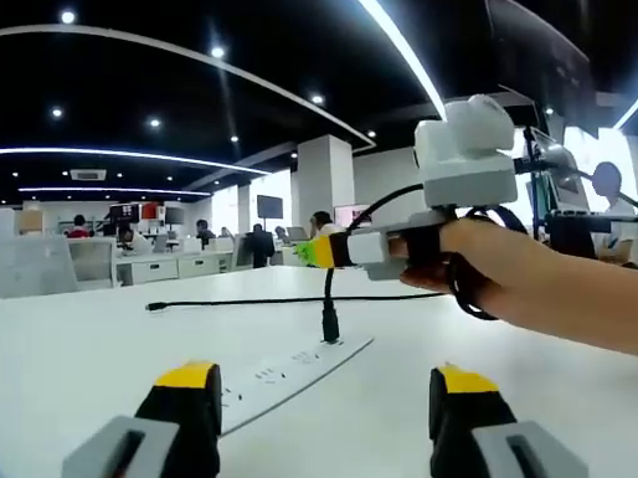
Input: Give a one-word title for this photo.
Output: Plugging
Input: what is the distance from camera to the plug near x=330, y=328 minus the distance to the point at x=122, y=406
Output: 13.3 cm
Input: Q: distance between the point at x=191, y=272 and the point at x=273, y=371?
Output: 206.2 cm
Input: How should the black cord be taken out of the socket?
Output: Grip the plug, don't yank the cord
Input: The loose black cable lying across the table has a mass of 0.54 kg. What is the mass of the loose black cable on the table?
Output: 0.54 kg
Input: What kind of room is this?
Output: It is a large open-plan office with a dark ceiling and strip lights.
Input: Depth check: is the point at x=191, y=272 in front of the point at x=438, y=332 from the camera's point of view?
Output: no
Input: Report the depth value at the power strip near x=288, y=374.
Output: 19.0 cm
